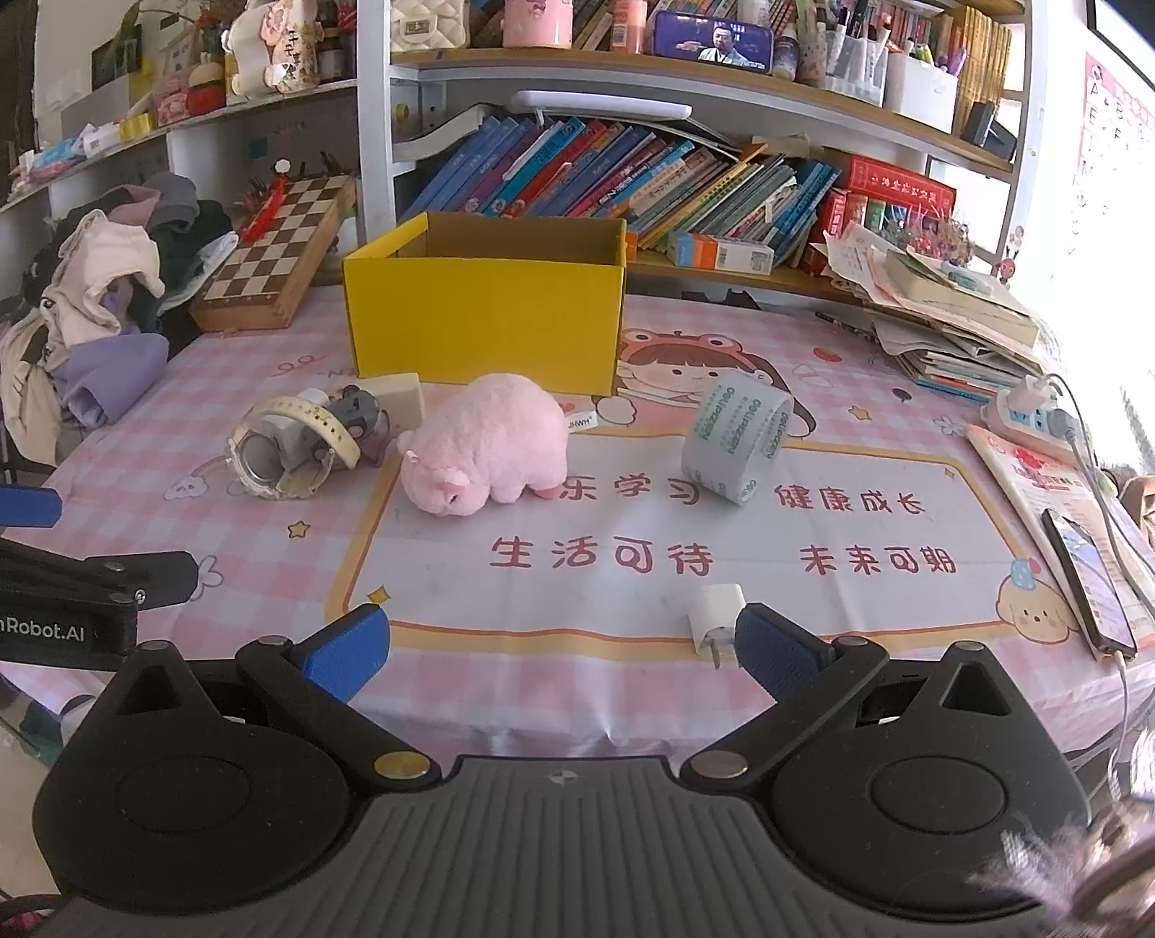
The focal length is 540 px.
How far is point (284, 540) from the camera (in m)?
0.316
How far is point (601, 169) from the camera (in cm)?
66.7
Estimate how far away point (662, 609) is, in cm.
28.9
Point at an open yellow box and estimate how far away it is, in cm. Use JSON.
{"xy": [484, 317], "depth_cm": 42.8}
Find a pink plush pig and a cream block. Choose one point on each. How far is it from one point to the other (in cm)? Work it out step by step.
Pink plush pig: at (484, 444), depth ≈ 30.5 cm
Cream block: at (401, 397), depth ≈ 38.9 cm
Offset across the image ≈ 8.5 cm
Depth offset = 38.9 - 30.5 = 8.4 cm
Total distance = sqrt(offset across the image^2 + depth offset^2) = sqrt(8.5^2 + 8.4^2) = 12.0 cm
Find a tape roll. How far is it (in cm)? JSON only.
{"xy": [736, 437], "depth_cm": 31.6}
